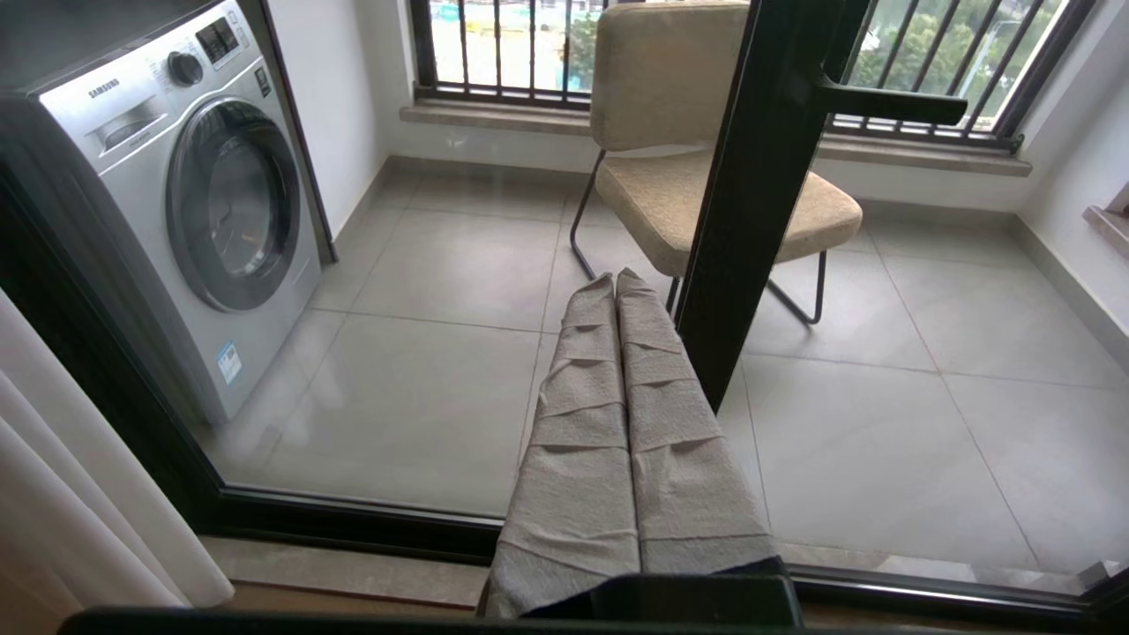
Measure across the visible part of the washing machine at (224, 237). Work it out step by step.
Actual span ~ 77.0 cm
Opposite edges: (130, 45), (279, 348)
Span in the image = sqrt((279 - 130)**2 + (348 - 45)**2) = 338 px
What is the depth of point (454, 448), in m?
1.38
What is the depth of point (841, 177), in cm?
209.0
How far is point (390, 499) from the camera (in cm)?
127.6
